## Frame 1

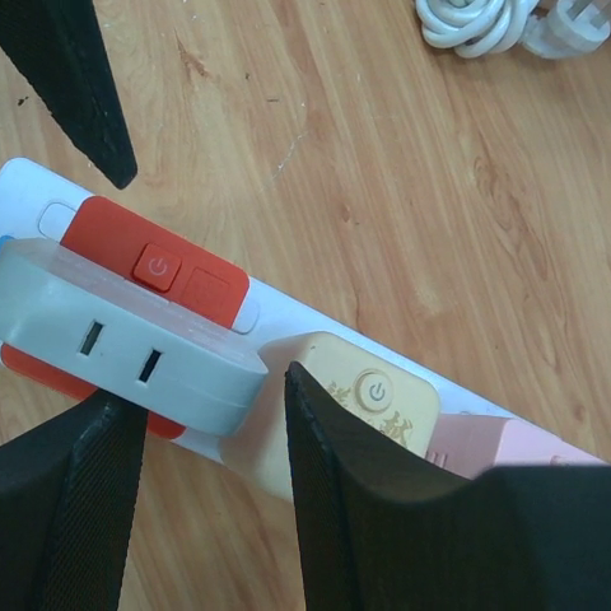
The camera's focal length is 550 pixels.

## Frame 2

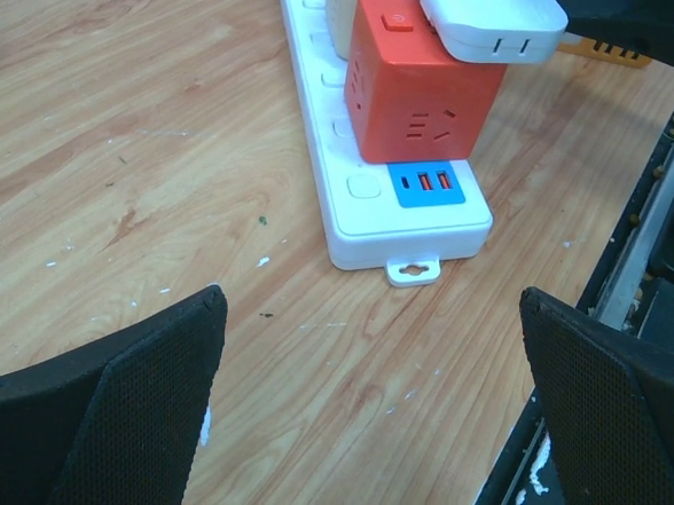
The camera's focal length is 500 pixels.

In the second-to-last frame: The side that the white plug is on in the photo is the left.
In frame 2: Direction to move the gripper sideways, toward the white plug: right.
